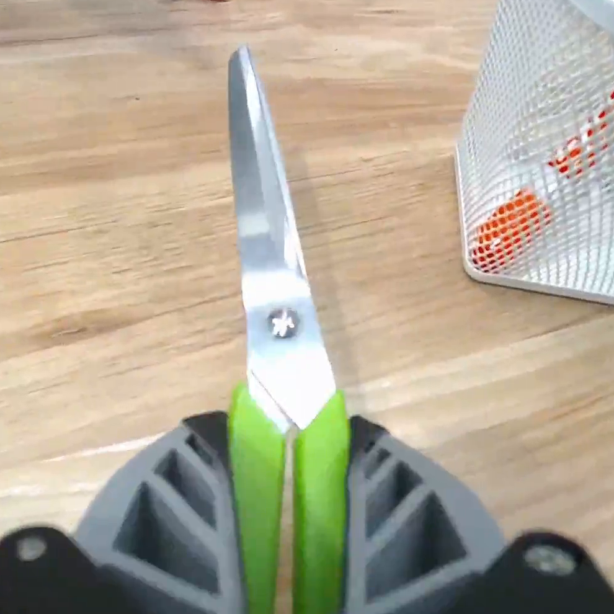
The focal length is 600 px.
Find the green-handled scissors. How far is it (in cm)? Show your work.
Pixel: (287, 392)
Opposite edges: (232, 398), (340, 393)
Span in pixels = √((340 − 232)² + (398 − 393)²) = 108 px
Actual span ≈ 2.2 cm
Distance = focal length × actual span / span in pixels = 600 × 2.2 / 108 = 12.2 cm
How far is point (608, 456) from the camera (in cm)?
17.5
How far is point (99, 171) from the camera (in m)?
0.21
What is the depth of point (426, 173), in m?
0.24
